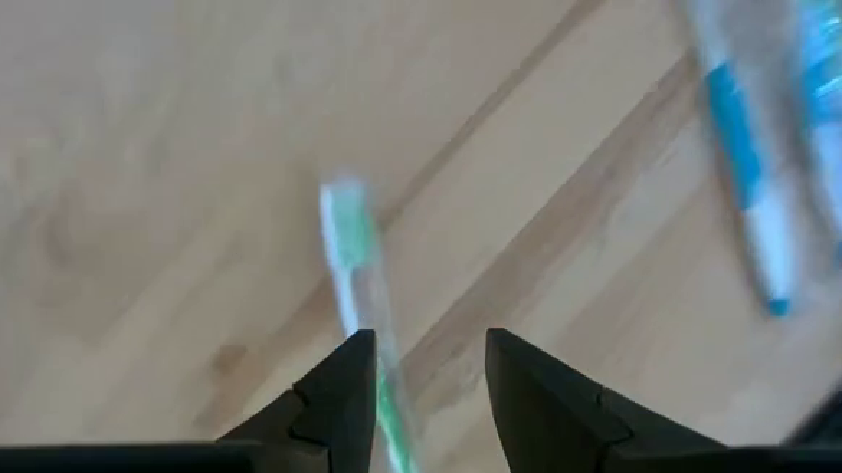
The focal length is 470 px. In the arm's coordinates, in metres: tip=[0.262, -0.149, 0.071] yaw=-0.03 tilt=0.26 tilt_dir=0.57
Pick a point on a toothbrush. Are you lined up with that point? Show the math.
Toothbrush: at (347, 224)
Going straight down, the gripper lands at: (369, 271)
Offset right in the picture ≈ -0.009 m
Offset up in the picture ≈ 0.019 m
Picture right, in the arm's axes = (cos(yaw), sin(yaw)) = (cos(-0.03), sin(-0.03)) = (1.000, -0.030)
Picture up, in the arm's axes = (-sin(yaw), cos(yaw)) = (0.030, 1.000)
Move = offset right * picture right + offset up * picture up = -0.009 * (1.000, -0.030) + 0.019 * (0.030, 1.000) = (-0.008, 0.019) m
Target = tip + move = (0.262, -0.149) + (-0.008, 0.019) = (0.254, -0.130) m
Distance to move = sqrt((-0.008)^2 + 0.019^2) = 0.021 m
Lined up (within 0.02 m)? 0.021 >= 0.02, so no
